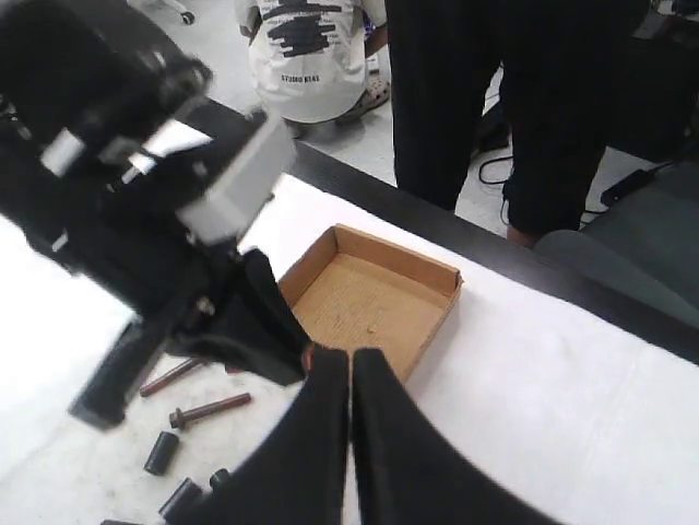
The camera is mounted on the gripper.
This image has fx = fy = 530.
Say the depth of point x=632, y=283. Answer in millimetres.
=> 582 mm.
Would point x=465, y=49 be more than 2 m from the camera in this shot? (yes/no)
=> No.
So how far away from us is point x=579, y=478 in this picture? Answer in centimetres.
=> 42.0 cm.
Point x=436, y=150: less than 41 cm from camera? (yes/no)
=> No.
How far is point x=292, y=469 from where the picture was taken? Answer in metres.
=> 0.071 m.
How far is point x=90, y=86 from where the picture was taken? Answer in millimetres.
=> 214 mm.
